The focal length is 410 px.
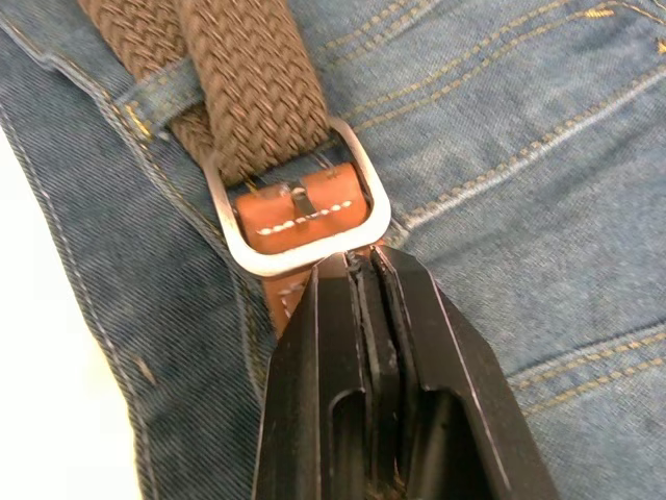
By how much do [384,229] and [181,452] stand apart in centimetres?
7.3

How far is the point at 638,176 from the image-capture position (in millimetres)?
128

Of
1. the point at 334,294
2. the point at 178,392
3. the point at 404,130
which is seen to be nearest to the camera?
the point at 334,294

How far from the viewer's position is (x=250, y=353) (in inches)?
4.12

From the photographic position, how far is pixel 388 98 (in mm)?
132

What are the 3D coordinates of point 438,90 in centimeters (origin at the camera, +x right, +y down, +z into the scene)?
(3.4, -5.0, 13.3)

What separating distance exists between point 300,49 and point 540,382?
0.113 m

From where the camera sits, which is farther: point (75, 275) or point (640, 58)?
point (640, 58)

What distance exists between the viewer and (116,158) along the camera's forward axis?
124 mm

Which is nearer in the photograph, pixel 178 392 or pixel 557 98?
pixel 178 392

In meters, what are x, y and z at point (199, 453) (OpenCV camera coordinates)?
(-0.032, 0.050, 0.097)

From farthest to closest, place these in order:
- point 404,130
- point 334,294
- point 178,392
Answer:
point 404,130 → point 178,392 → point 334,294

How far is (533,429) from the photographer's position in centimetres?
10.4

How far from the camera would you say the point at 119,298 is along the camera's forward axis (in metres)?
0.109

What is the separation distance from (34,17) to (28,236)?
7.4 centimetres

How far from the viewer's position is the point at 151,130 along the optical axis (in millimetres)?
115

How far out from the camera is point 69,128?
0.420 feet

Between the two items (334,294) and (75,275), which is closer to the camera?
(334,294)

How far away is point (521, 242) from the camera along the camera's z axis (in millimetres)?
118

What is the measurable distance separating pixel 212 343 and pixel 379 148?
7.4 cm

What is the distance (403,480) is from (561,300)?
7.5 centimetres

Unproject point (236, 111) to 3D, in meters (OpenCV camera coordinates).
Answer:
(-0.026, -0.035, 0.107)

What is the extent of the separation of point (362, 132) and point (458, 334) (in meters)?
0.080
